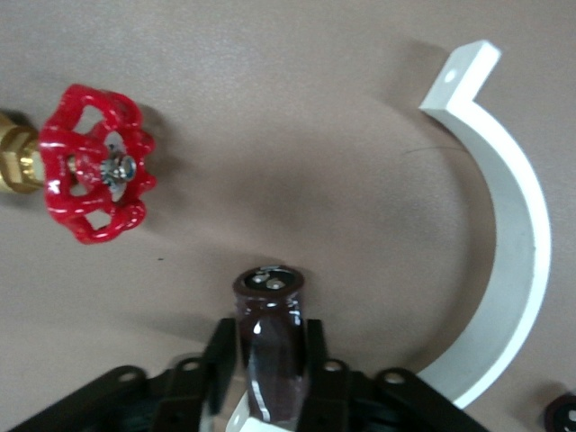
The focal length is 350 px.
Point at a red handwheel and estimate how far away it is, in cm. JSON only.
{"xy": [106, 166], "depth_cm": 10.7}
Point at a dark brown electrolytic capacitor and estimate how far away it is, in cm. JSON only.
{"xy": [268, 294], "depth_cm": 13.6}
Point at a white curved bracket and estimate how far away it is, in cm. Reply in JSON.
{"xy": [472, 364], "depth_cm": 16.2}
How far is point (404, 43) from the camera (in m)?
0.14
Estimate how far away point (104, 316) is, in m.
0.16
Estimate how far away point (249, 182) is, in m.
0.15
